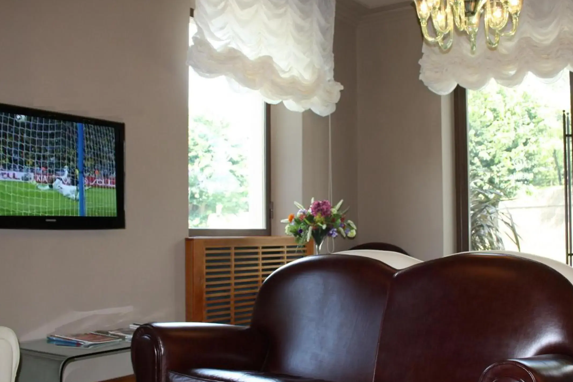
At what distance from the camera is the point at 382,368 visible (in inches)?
93.6

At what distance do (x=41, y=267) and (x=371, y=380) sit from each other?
2.08m

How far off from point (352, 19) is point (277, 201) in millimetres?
1978

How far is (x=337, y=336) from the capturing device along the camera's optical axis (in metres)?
2.54

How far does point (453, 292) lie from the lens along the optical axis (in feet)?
7.65

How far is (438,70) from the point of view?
5.79 m

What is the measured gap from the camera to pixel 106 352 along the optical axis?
124 inches

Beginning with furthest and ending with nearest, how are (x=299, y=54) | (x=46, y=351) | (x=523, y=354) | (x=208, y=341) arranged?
(x=299, y=54), (x=46, y=351), (x=208, y=341), (x=523, y=354)

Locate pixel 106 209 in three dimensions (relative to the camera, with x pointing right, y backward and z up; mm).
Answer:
(-1052, -3958, -110)

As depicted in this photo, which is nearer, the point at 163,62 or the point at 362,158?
the point at 163,62

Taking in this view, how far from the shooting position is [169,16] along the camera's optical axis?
4491mm

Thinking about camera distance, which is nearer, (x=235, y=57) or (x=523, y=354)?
(x=523, y=354)

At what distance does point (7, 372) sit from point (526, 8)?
4752 mm

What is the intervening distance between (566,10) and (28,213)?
4278 millimetres

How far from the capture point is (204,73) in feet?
15.0

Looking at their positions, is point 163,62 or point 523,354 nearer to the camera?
point 523,354

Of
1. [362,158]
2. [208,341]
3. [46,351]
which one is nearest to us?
[208,341]

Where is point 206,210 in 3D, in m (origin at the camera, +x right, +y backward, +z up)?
(-0.59, -4.96, -0.15)

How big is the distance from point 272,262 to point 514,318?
299 centimetres

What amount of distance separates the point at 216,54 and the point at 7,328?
2638 mm

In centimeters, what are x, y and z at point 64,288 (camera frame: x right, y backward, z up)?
(-123, -375, -54)

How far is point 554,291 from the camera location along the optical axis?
6.97 ft

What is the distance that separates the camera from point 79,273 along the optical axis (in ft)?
12.6
